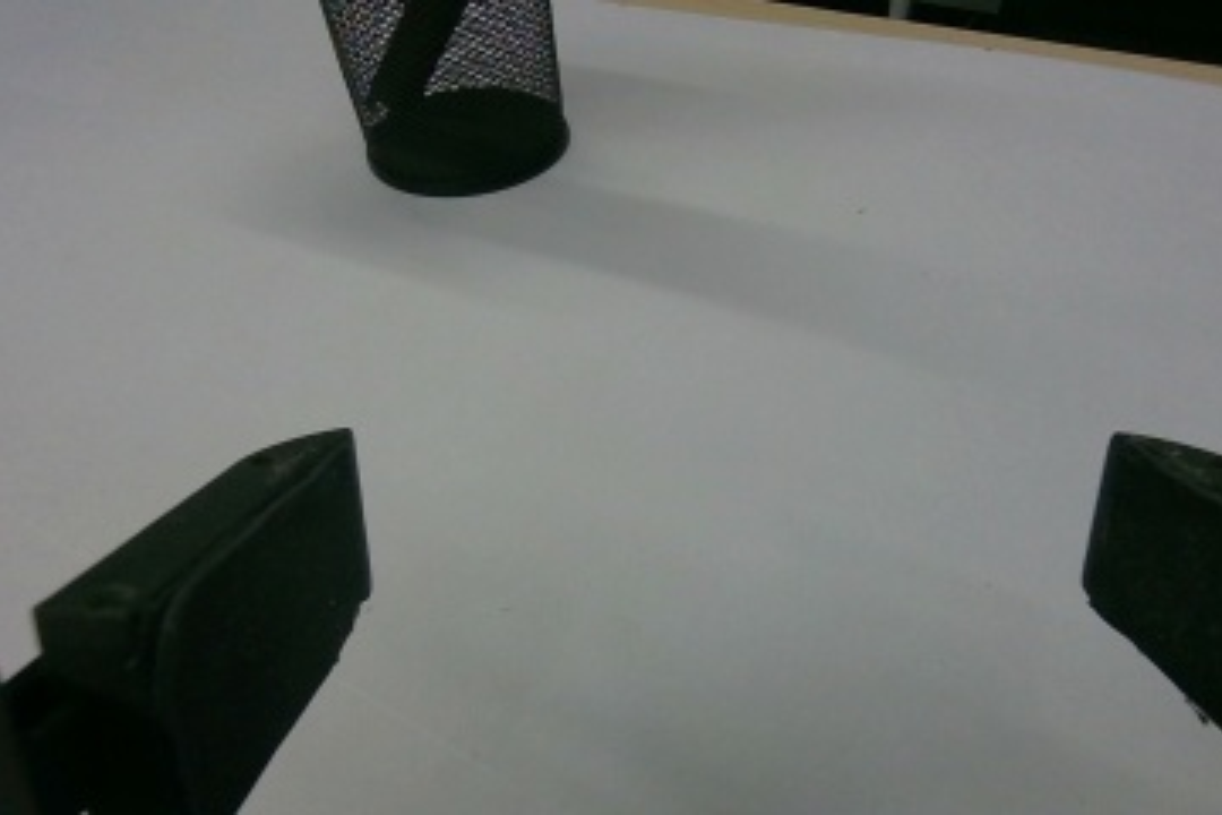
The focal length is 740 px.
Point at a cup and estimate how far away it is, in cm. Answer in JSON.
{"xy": [449, 89], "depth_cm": 25.4}
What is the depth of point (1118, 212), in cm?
26.3
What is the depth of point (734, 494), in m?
0.183
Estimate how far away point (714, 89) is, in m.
0.339
